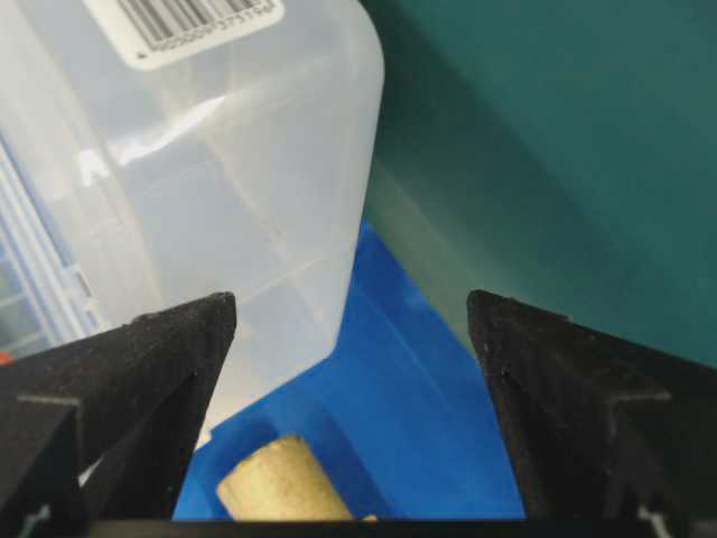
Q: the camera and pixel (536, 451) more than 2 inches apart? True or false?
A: True.
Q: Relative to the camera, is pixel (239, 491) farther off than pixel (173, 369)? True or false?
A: True.
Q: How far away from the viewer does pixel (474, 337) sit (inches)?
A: About 6.0 inches.
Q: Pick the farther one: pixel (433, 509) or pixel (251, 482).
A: Pixel (433, 509).
